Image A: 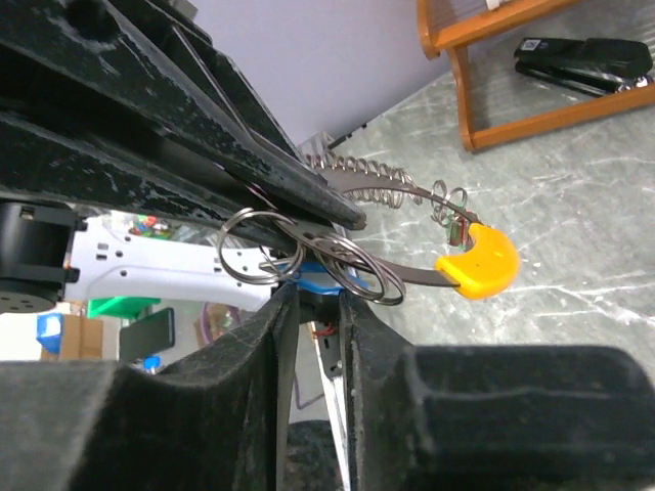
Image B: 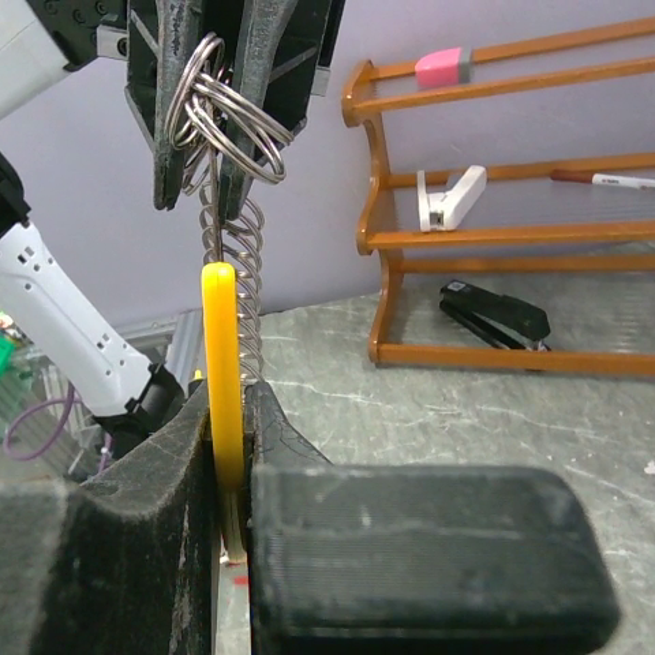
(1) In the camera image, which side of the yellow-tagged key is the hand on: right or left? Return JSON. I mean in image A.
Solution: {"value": "left"}
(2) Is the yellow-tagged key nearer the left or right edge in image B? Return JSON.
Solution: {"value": "left"}
